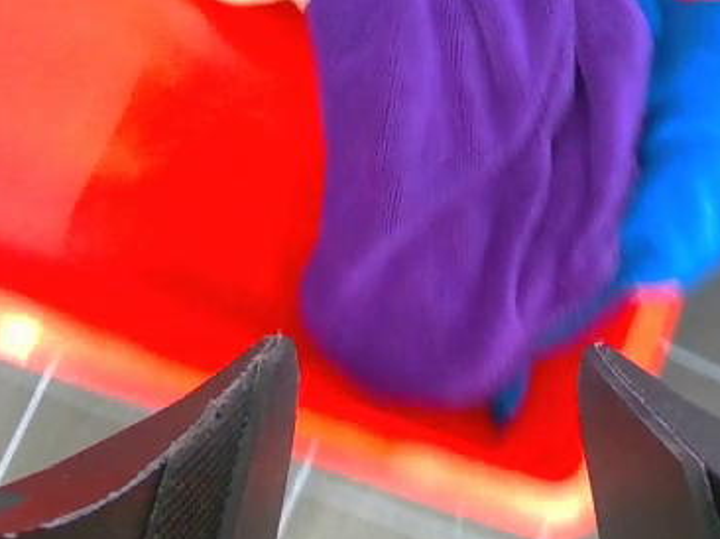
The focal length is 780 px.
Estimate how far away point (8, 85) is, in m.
0.28
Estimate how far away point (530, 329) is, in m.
0.27
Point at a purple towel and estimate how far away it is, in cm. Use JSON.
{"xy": [480, 40], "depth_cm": 23.6}
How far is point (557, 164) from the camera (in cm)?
25.3
